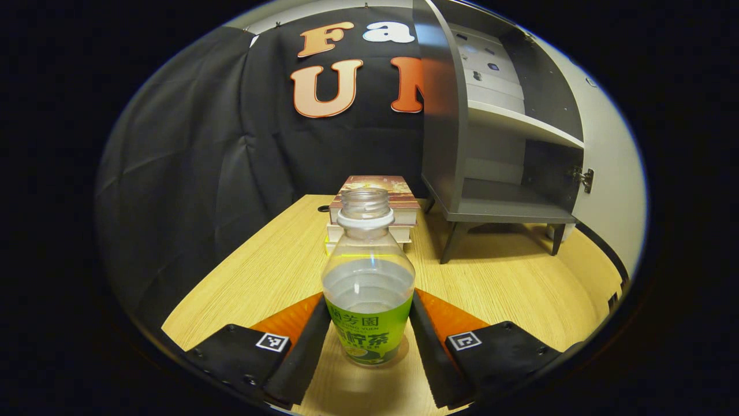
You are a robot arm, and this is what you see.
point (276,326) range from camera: 8.0cm
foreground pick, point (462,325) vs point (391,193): point (462,325)
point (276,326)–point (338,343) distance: 16.1cm
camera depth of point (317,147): 68.0cm
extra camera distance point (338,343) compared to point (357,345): 7.5cm
